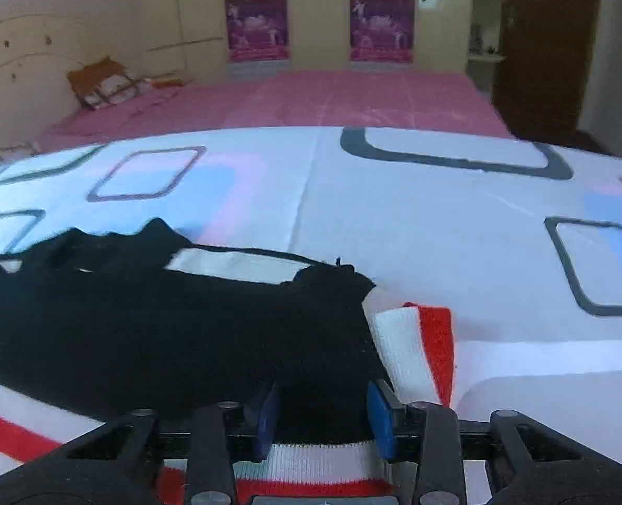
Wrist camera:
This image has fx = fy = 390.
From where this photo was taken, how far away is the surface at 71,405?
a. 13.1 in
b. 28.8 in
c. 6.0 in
c
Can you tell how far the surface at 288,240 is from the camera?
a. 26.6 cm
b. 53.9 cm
a
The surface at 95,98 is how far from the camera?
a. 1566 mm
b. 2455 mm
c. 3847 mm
a
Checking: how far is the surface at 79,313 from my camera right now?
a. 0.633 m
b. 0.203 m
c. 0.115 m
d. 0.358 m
b
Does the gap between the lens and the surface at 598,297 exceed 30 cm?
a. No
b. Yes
a
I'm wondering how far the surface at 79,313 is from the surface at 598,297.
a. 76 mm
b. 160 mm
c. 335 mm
c
